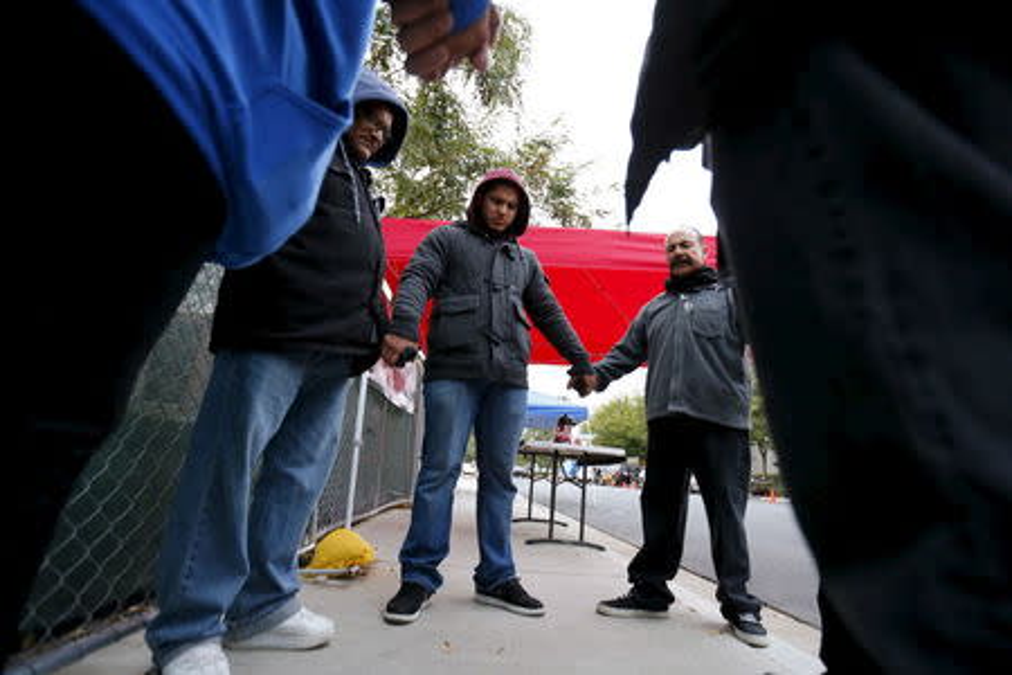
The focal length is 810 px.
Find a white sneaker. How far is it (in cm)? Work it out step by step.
Location: (288, 635)
Opposite edges: (226, 646), (331, 626)
Size in pixels = sqrt((331 - 226)^2 + (646 - 626)^2) = 107 px
Real size: about 30.6 cm
Depth = focal length * real size / size in pixels = 810 * 30.6 / 107 = 231.6 cm
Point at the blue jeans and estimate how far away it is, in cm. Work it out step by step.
Location: (248, 496)
Opposite edges: (160, 664), (297, 354)
Size in pixels = sqrt((297 - 160)^2 + (664 - 354)^2) = 339 px
Real size: about 89.3 cm
Depth = focal length * real size / size in pixels = 810 * 89.3 / 339 = 213.4 cm
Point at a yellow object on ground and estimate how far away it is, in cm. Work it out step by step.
Location: (342, 552)
Opposite edges: (313, 554), (372, 547)
Size in pixels = sqrt((372 - 313)^2 + (554 - 547)^2) = 59 px
Real size: about 23.9 cm
Depth = focal length * real size / size in pixels = 810 * 23.9 / 59 = 328.1 cm
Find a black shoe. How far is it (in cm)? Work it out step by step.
Location: (509, 599)
Opposite edges: (475, 590), (543, 608)
Size in pixels = sqrt((543 - 475)^2 + (608 - 590)^2) = 70 px
Real size: about 25.3 cm
Depth = focal length * real size / size in pixels = 810 * 25.3 / 70 = 292.8 cm
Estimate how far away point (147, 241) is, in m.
1.085
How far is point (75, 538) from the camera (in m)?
2.108
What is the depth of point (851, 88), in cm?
103.8
